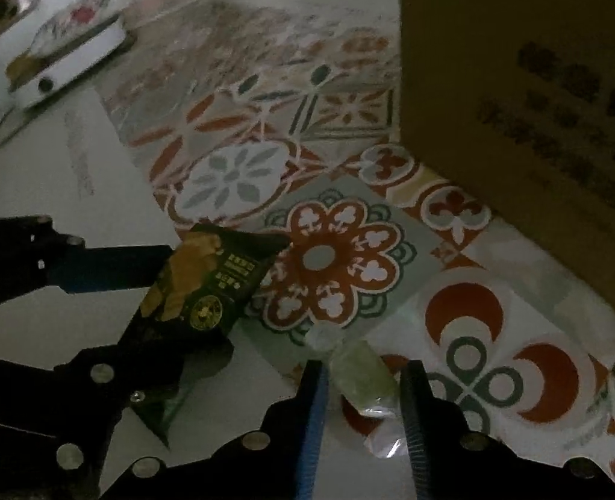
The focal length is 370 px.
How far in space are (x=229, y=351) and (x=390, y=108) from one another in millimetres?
202

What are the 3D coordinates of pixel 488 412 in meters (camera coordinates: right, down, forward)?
(0.066, 0.061, 0.117)

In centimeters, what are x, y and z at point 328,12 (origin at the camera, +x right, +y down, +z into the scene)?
(1.6, -32.4, 43.2)

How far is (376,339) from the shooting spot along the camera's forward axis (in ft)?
0.479

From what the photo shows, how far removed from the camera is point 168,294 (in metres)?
0.139

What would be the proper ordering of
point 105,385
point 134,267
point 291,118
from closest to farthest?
1. point 105,385
2. point 134,267
3. point 291,118

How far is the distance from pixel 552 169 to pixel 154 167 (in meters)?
0.252

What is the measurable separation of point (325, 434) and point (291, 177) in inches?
5.71

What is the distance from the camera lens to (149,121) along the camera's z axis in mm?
311

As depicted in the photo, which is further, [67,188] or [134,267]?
[67,188]

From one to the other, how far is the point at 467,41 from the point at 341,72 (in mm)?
191

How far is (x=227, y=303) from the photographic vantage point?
5.00 inches

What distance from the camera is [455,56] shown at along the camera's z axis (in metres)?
0.133

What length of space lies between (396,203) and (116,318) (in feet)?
0.530

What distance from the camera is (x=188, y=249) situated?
14.6 cm

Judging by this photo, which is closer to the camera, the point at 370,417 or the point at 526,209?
the point at 370,417

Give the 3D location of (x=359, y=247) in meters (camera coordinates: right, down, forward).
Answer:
(0.025, -0.001, 0.176)

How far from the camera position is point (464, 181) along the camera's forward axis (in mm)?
178

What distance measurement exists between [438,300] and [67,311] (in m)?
0.208

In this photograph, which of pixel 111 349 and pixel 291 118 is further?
pixel 291 118

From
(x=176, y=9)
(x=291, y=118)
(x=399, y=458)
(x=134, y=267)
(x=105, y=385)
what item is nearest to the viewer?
(x=105, y=385)

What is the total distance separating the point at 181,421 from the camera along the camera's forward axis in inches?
5.48

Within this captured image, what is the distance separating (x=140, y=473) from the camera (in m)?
0.065
